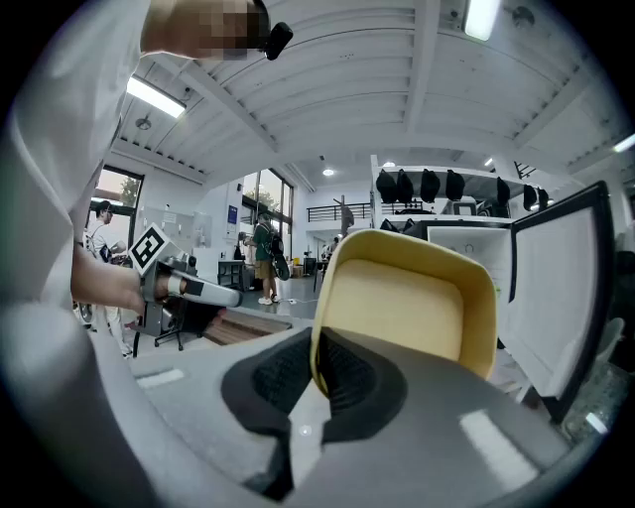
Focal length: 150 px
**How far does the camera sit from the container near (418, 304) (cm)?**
13.9 cm

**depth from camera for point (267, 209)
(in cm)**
507.8 cm

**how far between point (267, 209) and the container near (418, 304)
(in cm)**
552.2 cm

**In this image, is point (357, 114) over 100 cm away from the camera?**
yes

